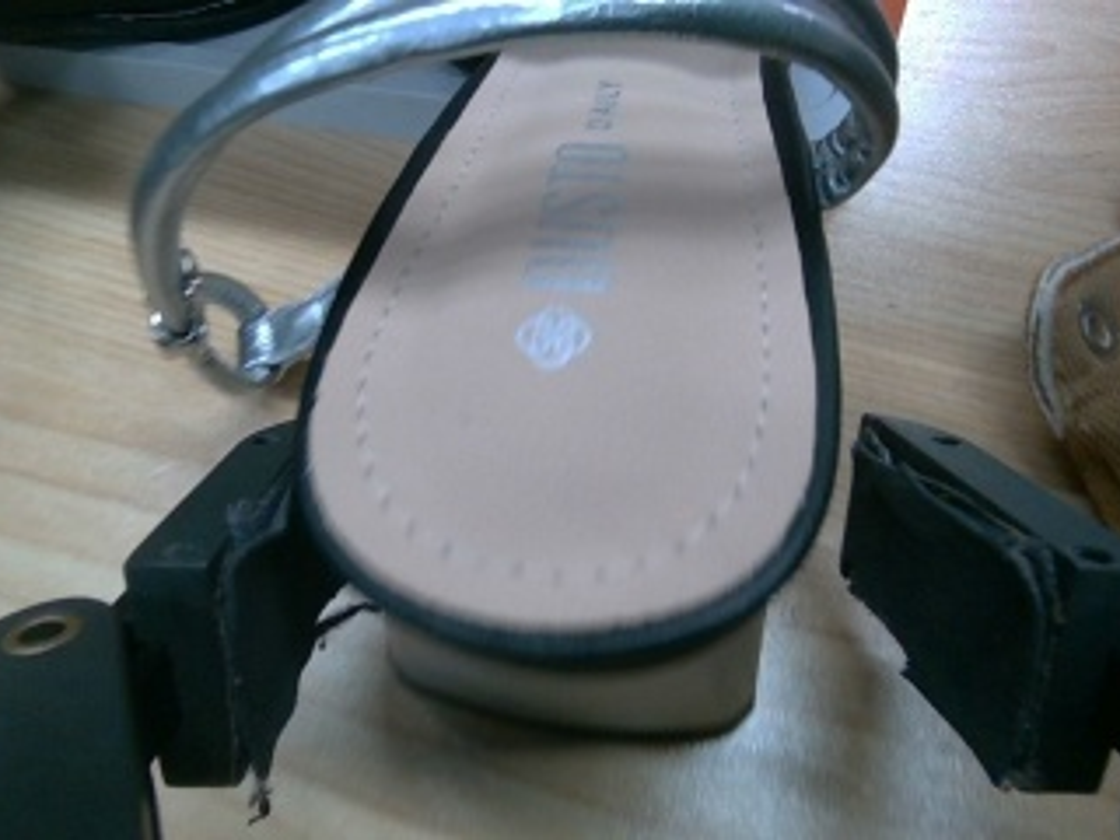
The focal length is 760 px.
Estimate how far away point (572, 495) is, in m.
0.07
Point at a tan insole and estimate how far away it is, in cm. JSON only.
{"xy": [561, 432], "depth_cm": 7.0}
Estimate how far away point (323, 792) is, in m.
0.10
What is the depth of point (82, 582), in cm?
12.3
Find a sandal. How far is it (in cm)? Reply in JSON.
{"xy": [561, 495], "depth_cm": 6.7}
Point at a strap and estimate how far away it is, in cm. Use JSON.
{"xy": [344, 40], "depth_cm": 7.1}
